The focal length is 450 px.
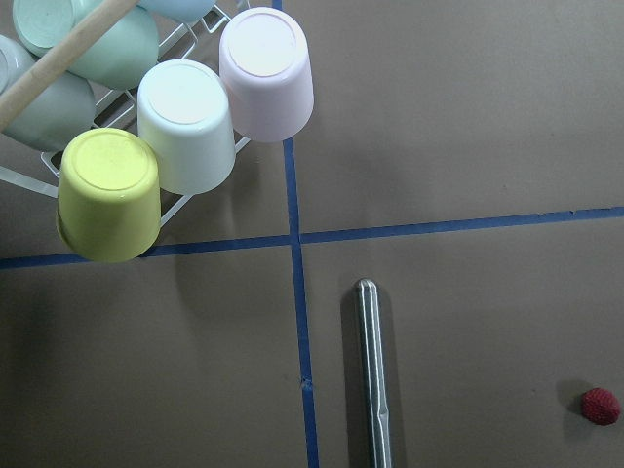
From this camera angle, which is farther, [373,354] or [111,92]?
[111,92]

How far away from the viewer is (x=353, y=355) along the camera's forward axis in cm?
41.8

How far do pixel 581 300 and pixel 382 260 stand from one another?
0.188 meters

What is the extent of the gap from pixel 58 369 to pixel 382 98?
0.402 m

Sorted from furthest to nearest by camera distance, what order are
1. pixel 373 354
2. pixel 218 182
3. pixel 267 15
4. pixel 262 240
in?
pixel 262 240
pixel 373 354
pixel 218 182
pixel 267 15

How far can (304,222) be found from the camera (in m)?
0.434

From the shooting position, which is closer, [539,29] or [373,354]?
[373,354]

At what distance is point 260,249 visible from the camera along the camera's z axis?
1.415 ft

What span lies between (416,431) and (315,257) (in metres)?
0.182

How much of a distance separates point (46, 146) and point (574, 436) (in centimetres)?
52.2

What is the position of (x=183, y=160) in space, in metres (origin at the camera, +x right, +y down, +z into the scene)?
(-0.088, -0.052, 0.312)

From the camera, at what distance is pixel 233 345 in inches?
16.57

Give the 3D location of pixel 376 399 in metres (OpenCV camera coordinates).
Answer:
(0.056, 0.142, 0.397)

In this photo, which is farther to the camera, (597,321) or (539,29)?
(539,29)

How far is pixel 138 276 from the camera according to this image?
1.411 ft

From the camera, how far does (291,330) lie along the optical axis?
42.2 cm

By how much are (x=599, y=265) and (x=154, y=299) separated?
41.9 cm

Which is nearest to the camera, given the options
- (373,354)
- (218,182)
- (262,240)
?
(218,182)

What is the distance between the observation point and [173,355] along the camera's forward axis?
0.421 meters

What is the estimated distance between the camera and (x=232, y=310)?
425mm

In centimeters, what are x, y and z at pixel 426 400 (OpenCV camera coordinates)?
(10.4, 14.9, 41.3)

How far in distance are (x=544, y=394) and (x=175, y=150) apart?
0.379 m

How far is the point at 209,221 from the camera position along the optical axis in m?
0.435
